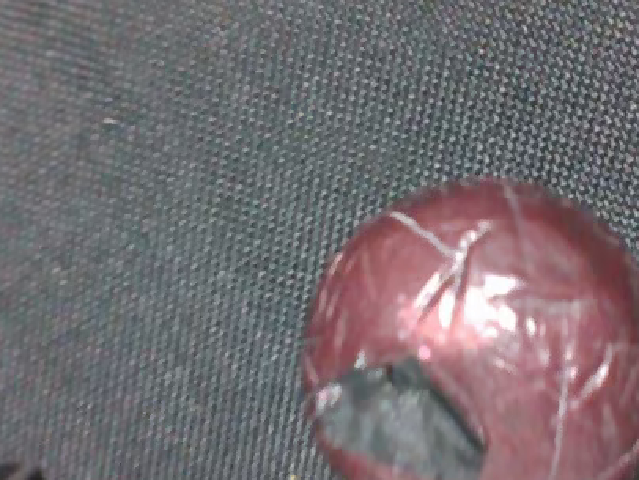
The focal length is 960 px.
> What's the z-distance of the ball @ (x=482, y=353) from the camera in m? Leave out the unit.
0.134
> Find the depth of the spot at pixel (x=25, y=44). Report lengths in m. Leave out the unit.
0.193
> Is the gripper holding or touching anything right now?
Not that I can see; no gripper is clearly in view.
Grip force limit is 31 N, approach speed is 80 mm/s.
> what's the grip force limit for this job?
31 N
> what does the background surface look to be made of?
Woven fabric
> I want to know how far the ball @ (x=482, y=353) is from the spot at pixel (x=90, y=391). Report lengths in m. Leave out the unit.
0.096
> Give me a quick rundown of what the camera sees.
A shiny, dark red round object with a creased surface sits at the lower right, partly cut off by the frame. It has a dark grey patch on its lower left side. The rest of the view is a dark grey woven surface.
